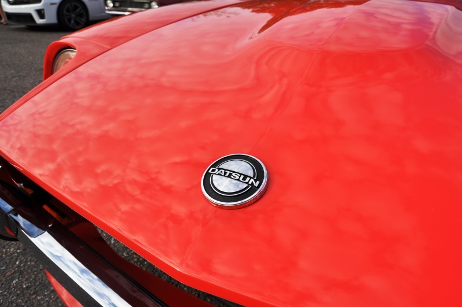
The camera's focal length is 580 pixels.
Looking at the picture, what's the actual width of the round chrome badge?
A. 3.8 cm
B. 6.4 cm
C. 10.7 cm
B. 6.4 cm

